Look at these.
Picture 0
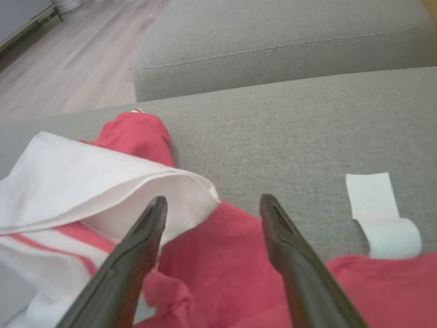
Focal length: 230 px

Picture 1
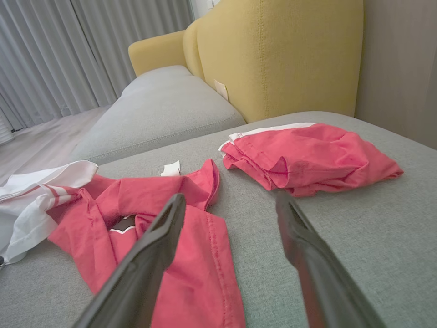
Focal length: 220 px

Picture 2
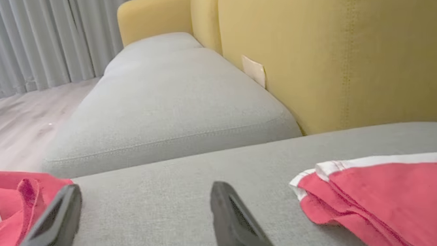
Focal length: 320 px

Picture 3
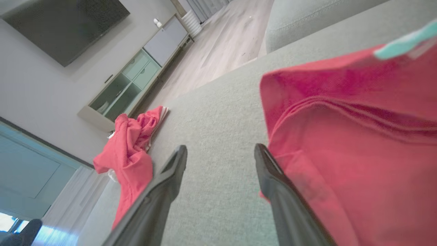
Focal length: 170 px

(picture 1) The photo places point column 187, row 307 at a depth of 15.4 centimeters.
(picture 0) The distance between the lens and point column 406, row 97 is 21.0 centimeters.
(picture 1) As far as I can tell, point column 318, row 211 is 22.1 centimeters from the camera.
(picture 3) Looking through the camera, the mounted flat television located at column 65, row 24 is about 171.8 centimeters away.
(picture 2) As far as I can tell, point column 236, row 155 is 43.8 centimeters from the camera.
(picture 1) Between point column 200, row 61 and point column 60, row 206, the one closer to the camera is point column 60, row 206.
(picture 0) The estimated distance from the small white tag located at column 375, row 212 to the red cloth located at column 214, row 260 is 9.8 centimeters.
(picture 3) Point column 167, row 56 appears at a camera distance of 236.1 centimeters.
